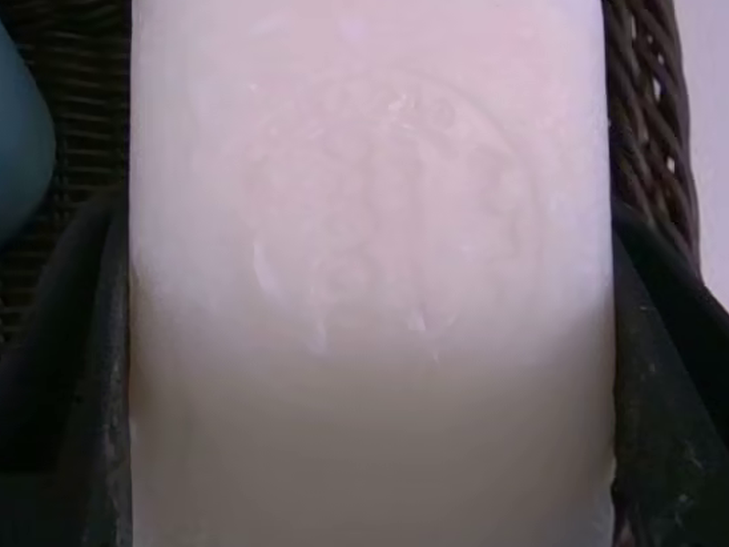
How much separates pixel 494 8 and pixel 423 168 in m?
0.023

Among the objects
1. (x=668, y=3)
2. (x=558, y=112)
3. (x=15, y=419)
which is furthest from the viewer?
(x=668, y=3)

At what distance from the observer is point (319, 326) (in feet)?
0.348

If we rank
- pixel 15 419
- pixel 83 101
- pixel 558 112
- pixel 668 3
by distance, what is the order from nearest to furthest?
pixel 15 419
pixel 558 112
pixel 668 3
pixel 83 101

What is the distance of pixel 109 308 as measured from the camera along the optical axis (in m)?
0.105

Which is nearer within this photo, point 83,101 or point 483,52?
point 483,52

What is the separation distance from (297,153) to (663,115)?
0.112 m

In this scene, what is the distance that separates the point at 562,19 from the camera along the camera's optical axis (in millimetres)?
113

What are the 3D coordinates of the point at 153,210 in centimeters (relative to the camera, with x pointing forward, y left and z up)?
(10.9, 2.8, 0.8)

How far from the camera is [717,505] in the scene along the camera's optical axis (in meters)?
0.087

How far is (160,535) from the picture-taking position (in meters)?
0.110

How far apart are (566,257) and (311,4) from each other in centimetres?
4.6

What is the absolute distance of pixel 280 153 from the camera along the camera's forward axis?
107 millimetres

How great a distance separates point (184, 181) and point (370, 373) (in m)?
0.034

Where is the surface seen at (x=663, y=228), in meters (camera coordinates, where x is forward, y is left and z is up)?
(0.187, -0.063, 0.010)

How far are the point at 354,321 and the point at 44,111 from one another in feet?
0.589

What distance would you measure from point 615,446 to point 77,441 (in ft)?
0.222

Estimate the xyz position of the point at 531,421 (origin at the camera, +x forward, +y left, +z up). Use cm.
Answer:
(10.9, -2.0, -1.8)

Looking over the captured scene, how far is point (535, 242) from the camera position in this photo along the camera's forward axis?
0.109 m

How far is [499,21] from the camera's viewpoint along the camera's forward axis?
0.364ft

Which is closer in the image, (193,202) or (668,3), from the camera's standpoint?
(193,202)

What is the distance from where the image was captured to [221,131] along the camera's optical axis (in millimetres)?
107

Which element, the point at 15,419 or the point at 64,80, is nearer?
the point at 15,419
